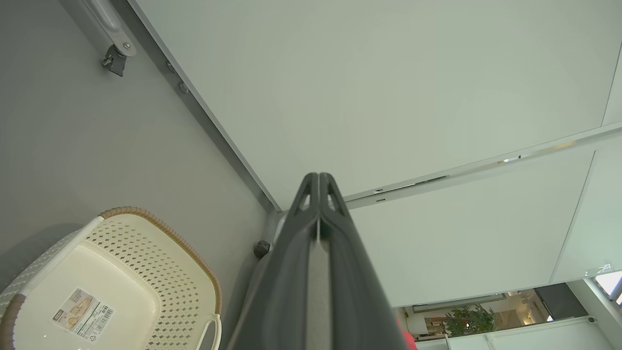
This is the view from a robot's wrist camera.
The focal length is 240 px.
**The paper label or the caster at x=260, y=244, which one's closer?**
The paper label

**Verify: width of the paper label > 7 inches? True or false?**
False

